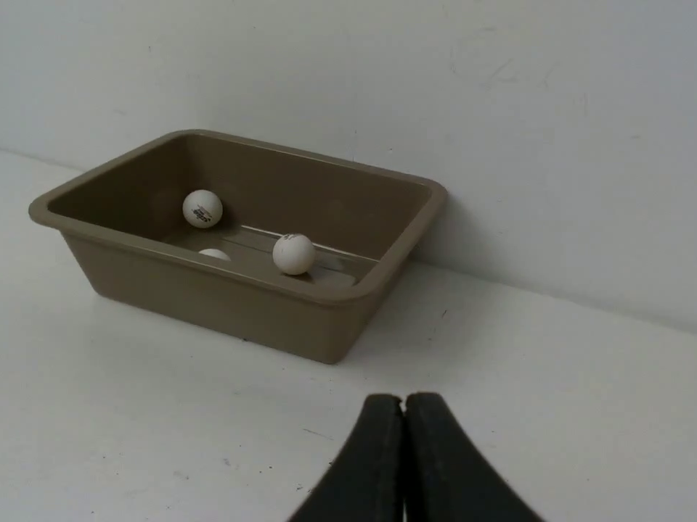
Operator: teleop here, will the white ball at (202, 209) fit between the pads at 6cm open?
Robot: Yes
